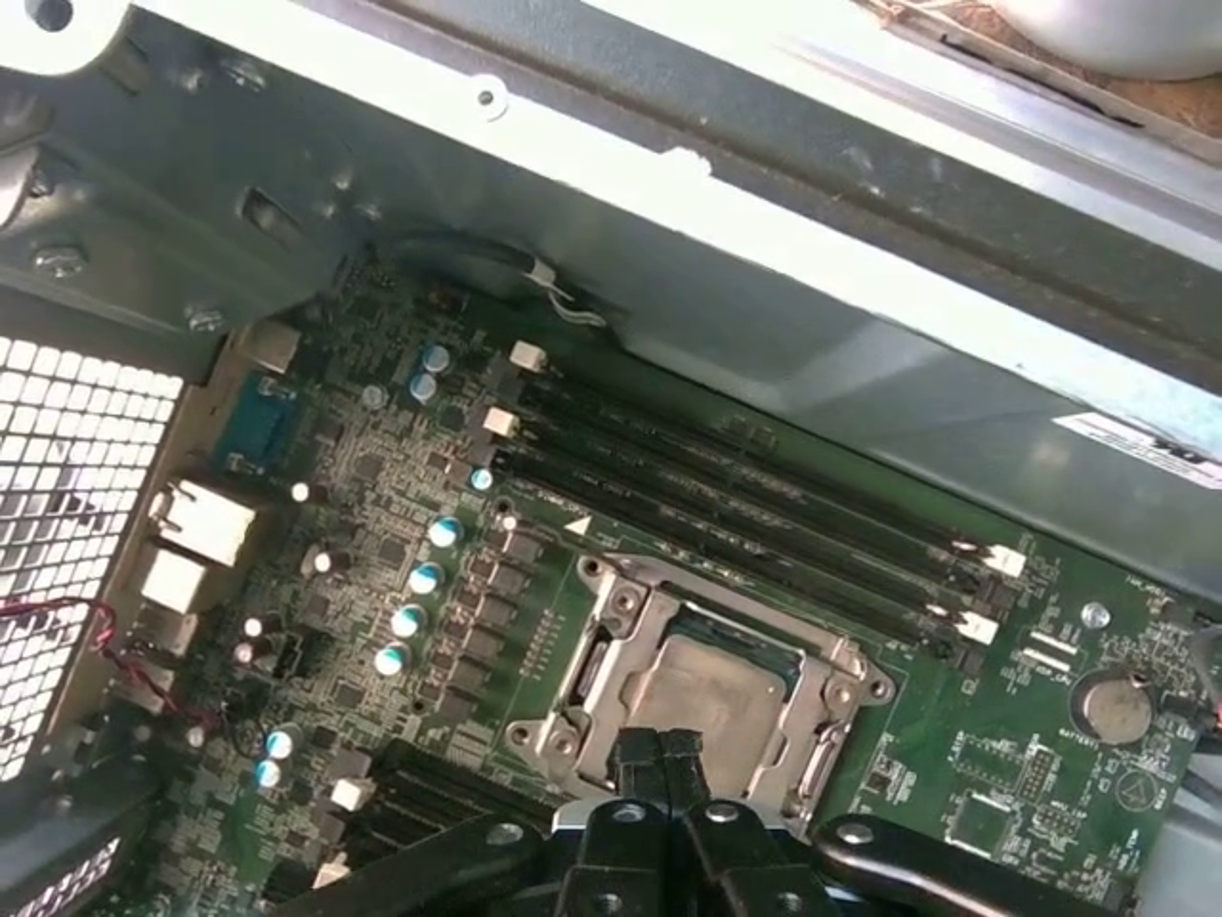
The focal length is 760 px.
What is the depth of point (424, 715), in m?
0.230
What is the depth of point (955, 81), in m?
0.253
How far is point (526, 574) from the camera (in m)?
0.225
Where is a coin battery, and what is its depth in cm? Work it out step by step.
Position in the image: (1112, 705)
Opposite edges: (1070, 706), (1156, 706)
Apparent span = 1156 − 1070 = 86 px
Actual span ≈ 2.4 cm
Distance from the camera = focal length × actual span ÷ apparent span = 760 × 2.4 ÷ 86 = 21.2 cm
